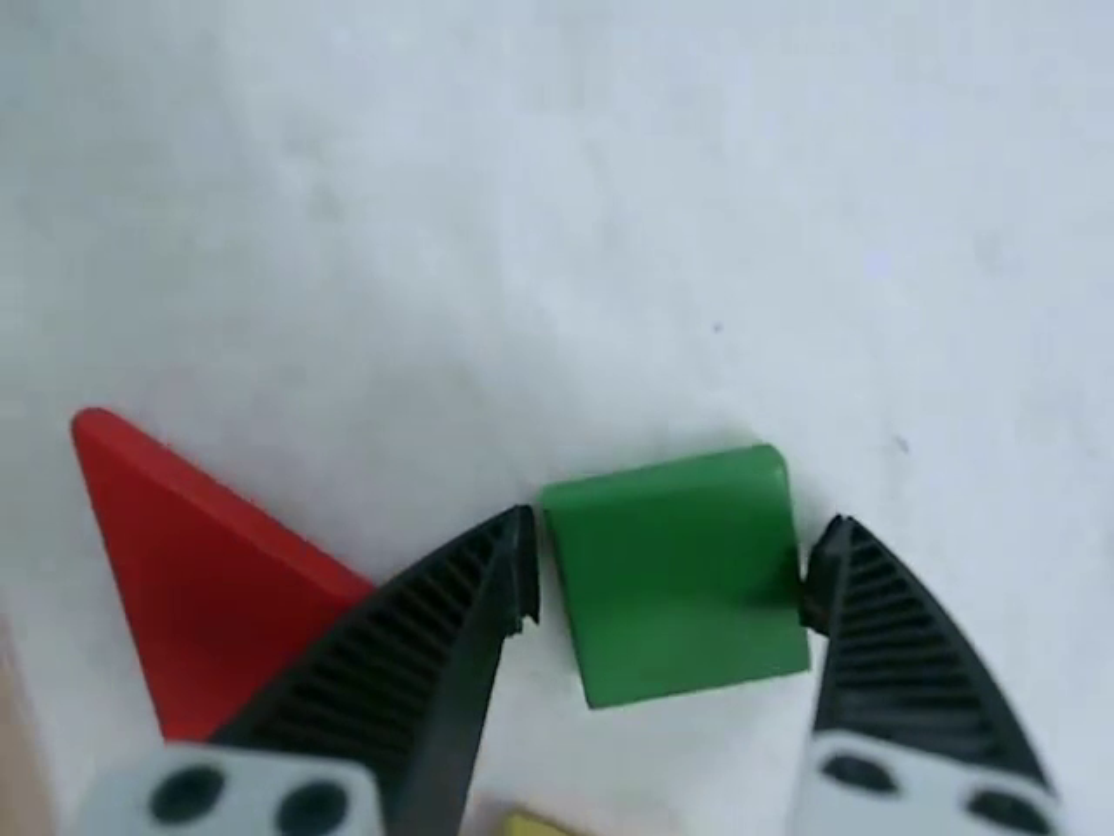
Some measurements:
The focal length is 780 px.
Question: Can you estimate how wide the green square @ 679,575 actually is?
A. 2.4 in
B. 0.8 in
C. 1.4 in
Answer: C.

